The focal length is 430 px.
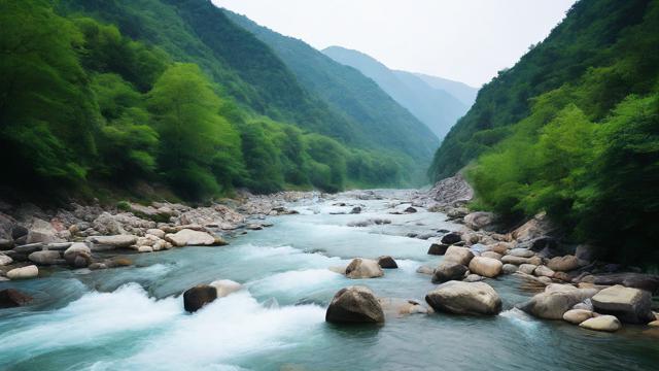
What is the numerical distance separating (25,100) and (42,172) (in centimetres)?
375

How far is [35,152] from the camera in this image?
71.5 feet

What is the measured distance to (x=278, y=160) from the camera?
7231cm

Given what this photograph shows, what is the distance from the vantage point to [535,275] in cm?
1570

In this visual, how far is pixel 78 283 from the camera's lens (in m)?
15.1

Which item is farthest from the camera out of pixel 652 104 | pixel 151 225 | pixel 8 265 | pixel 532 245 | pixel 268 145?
pixel 268 145

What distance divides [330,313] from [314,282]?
12.8 ft

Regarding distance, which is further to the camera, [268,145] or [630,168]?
[268,145]

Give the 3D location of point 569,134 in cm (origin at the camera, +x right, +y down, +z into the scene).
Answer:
(1148, -243, 2031)

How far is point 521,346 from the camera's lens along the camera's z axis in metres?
9.55

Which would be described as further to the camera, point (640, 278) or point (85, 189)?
point (85, 189)

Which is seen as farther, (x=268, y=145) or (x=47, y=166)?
(x=268, y=145)

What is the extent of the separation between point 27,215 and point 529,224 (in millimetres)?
26200

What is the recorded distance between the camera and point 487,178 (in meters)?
30.7

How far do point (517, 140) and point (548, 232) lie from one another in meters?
17.8

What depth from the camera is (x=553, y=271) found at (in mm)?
15758

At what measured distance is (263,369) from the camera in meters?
8.80

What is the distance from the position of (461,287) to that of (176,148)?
33876mm

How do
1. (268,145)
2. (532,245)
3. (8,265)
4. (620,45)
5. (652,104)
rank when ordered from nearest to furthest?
(652,104)
(8,265)
(532,245)
(620,45)
(268,145)

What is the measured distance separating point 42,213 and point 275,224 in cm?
1663

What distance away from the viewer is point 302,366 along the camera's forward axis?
29.0 feet

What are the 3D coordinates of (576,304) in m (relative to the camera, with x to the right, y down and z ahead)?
(6.62, 3.19, 11.42)

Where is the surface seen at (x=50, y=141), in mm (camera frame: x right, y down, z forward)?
(-14762, -2319, 22547)
